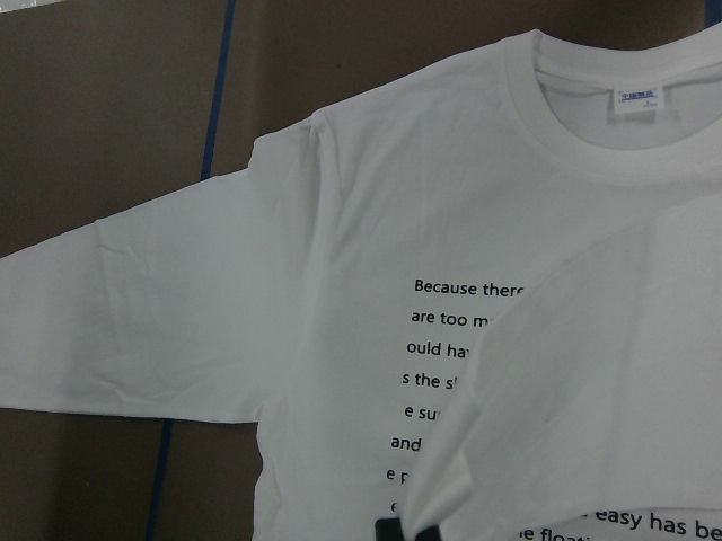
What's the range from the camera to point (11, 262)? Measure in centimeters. 53.0 centimeters
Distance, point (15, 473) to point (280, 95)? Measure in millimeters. 426 millimeters
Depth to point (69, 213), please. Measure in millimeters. 516 millimeters
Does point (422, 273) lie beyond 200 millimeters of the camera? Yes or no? yes
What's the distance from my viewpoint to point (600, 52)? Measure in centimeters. 37.0 centimeters
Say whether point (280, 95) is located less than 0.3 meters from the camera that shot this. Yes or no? no
